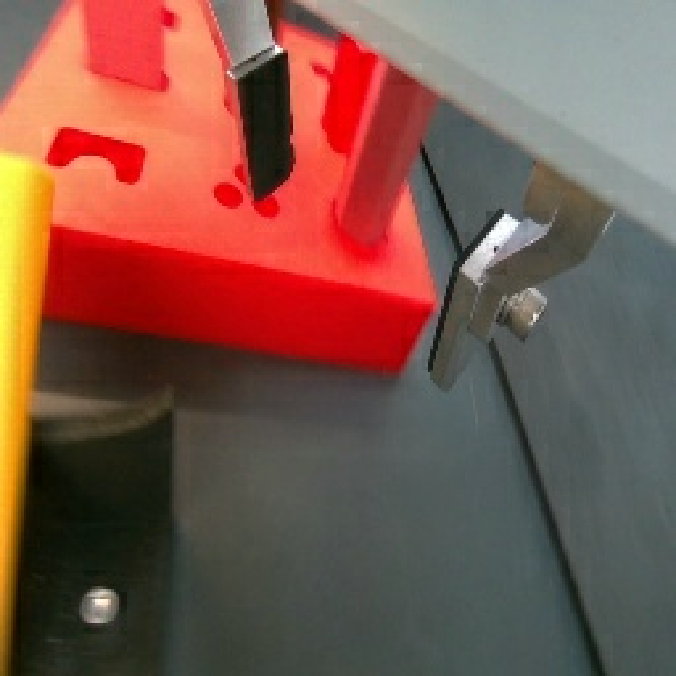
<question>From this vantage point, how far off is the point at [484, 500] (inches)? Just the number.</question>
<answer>9.3</answer>
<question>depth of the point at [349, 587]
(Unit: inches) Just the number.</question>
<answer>7.5</answer>
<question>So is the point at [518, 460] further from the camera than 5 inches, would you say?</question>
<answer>yes</answer>
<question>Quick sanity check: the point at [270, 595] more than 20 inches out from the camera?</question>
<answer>no</answer>
